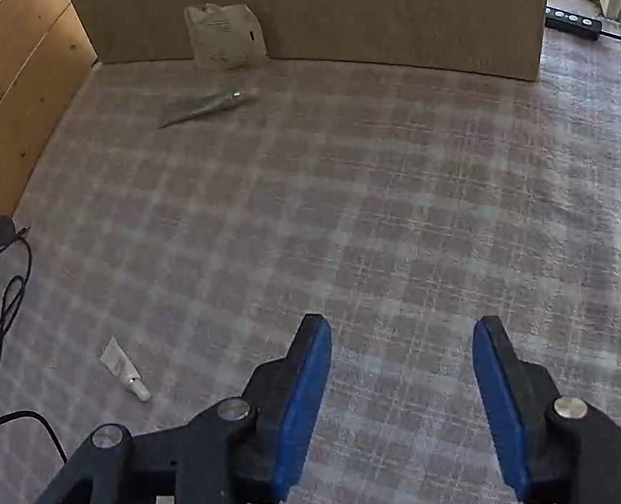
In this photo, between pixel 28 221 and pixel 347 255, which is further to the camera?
pixel 28 221

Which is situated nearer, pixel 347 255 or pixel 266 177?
pixel 347 255

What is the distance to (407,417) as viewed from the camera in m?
0.238

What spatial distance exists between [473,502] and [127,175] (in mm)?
387

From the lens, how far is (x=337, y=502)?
233mm

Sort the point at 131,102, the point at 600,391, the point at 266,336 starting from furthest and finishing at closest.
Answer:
the point at 131,102 → the point at 266,336 → the point at 600,391

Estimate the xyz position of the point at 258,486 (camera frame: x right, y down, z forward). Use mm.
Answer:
(-11, 42, 70)

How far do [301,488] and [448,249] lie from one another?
0.178 metres

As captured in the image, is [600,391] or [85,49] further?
[85,49]

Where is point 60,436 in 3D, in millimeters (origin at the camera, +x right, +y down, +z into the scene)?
(-232, 165, 320)

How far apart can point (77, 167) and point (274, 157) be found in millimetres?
255

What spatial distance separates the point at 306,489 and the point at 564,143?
0.288 m

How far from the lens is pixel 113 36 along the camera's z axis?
41.5cm

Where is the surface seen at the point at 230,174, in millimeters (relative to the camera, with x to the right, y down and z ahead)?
(-66, -61, 346)

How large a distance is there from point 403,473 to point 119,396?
0.221 metres

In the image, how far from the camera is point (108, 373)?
32.2 cm

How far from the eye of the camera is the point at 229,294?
307mm

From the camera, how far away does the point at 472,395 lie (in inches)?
9.03

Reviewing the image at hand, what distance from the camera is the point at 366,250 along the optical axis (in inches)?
11.17

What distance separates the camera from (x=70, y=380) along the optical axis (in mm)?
335

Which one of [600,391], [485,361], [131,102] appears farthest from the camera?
[131,102]

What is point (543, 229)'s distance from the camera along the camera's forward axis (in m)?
0.247

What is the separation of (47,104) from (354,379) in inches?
19.54
